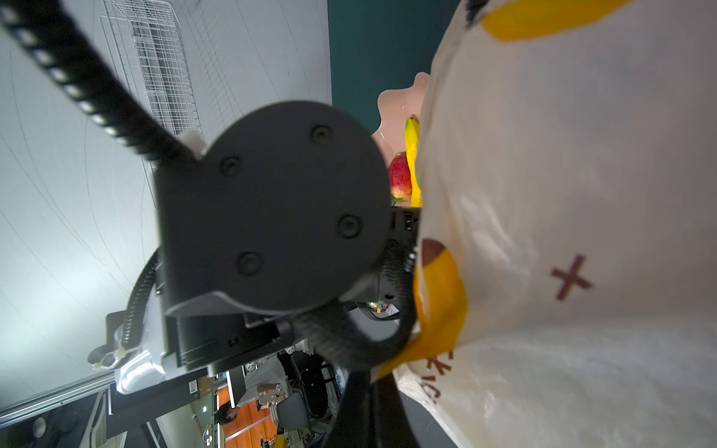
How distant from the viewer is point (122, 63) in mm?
515

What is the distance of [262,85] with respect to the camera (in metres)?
0.652

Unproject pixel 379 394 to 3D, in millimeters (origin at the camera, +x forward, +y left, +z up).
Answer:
(70, -3, -47)

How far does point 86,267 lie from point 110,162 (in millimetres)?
245

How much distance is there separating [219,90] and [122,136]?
0.680 m

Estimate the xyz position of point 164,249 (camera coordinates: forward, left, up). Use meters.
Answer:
(0.068, 0.056, -0.008)

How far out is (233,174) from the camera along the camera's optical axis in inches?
2.78

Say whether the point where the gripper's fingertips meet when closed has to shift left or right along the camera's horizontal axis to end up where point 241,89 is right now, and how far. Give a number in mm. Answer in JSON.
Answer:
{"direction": "left", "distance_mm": 320}

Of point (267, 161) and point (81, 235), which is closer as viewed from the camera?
point (267, 161)

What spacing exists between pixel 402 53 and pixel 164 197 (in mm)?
467

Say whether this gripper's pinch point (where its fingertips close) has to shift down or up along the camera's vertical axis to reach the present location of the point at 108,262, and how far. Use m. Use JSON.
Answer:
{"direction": "down", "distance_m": 0.054}

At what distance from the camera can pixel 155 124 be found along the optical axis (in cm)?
7.1

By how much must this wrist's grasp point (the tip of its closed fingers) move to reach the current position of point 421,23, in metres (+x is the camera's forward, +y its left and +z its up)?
(0.299, -0.084, 0.334)

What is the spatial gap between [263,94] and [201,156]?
69.1 centimetres

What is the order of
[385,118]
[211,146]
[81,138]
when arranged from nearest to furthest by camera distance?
[211,146] → [385,118] → [81,138]

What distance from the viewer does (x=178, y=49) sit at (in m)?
0.554

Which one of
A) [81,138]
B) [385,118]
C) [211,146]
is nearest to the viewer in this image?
[211,146]

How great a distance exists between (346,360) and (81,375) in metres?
0.979

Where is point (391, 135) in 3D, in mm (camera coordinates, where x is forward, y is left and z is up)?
(415, -38, 126)

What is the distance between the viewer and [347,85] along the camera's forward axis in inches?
24.65

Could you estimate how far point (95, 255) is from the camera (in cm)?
59.4

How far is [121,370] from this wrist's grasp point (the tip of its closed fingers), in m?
0.293

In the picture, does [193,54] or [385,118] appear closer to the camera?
[385,118]

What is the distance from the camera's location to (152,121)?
2.75 inches

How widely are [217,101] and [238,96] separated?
48 millimetres

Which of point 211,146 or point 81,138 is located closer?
point 211,146

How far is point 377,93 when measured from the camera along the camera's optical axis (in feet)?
1.707
